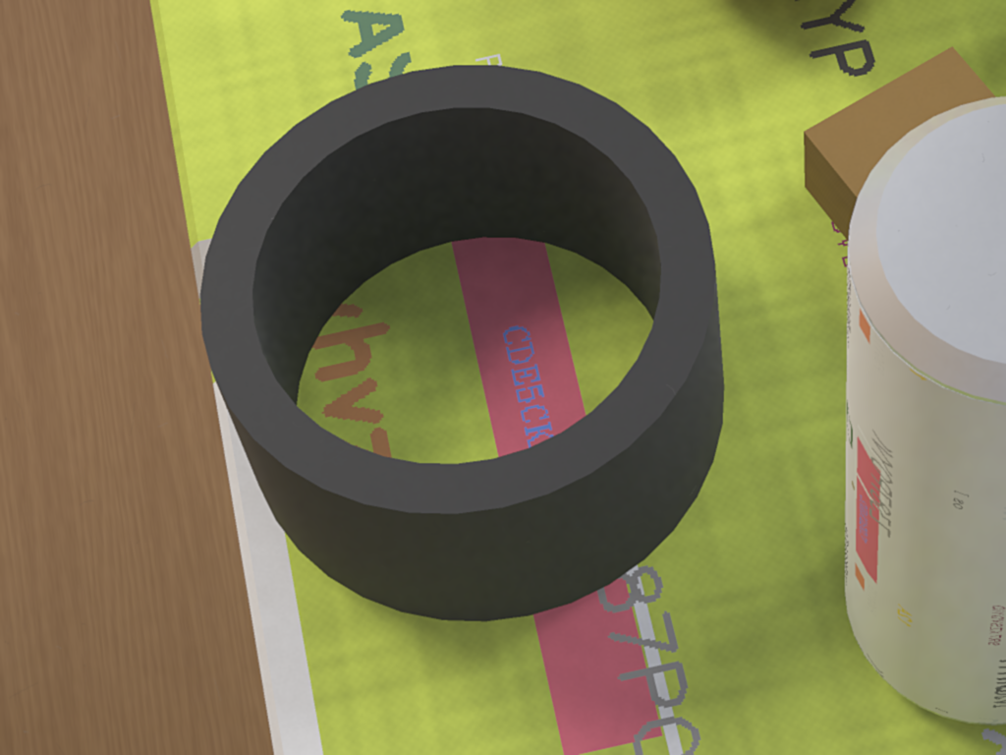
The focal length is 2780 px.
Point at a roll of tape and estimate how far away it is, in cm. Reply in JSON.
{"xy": [428, 193], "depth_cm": 55.5}
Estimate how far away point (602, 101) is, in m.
0.53
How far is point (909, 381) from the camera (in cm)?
40.7
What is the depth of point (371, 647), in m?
0.53
